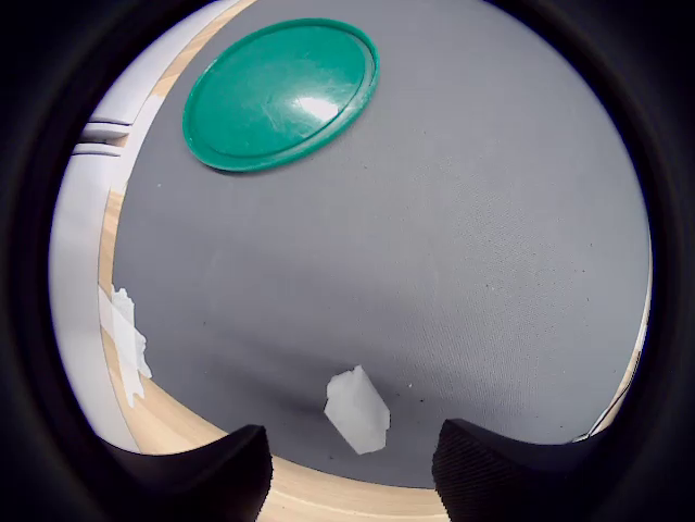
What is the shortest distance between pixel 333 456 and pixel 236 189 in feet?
0.383

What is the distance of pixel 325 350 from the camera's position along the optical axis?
10.4 cm

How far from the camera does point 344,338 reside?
103mm

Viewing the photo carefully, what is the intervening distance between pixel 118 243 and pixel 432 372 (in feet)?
0.546

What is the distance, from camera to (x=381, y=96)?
9.2cm

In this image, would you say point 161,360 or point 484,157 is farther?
point 161,360

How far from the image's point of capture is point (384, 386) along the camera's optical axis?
103 millimetres

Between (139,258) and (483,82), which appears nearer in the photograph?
(483,82)

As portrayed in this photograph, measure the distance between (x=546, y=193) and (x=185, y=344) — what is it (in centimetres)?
16.3

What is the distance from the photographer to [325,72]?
90 millimetres

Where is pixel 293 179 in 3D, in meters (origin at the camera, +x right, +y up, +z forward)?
(-0.019, 0.030, 0.099)

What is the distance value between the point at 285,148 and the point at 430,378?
9.5 cm

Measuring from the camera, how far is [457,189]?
0.093 m

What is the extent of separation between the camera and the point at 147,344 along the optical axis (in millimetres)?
117

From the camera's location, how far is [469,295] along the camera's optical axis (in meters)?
0.096

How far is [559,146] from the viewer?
8.4cm

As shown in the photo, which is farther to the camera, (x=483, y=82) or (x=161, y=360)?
(x=161, y=360)

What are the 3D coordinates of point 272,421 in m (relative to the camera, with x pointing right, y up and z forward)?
(-0.033, -0.064, 0.111)

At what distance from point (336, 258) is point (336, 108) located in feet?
0.172

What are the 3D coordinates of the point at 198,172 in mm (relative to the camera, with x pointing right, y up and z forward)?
(-62, 40, 103)

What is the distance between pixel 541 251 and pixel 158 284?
16.0 cm
